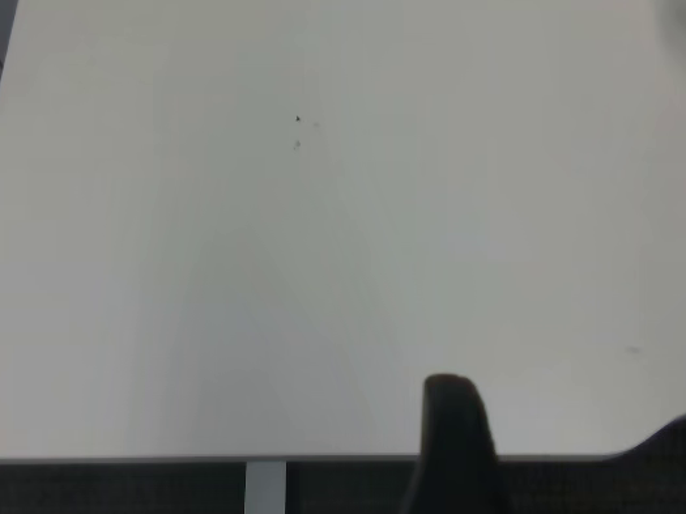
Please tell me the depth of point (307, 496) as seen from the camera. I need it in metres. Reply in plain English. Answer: The estimated depth of point (307, 496) from the camera is 1.227 metres.
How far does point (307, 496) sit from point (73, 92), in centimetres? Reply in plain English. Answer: In the real scene, point (73, 92) and point (307, 496) are separated by 81.6 centimetres, point to point.
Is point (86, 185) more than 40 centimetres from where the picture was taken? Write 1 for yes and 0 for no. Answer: 1
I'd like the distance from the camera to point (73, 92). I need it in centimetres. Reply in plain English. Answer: The camera sees point (73, 92) at a depth of 58.7 centimetres.
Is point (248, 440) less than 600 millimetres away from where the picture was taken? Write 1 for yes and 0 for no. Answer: 1
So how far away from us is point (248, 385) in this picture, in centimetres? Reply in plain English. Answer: In this image, the depth of point (248, 385) is roughly 48.7 centimetres.
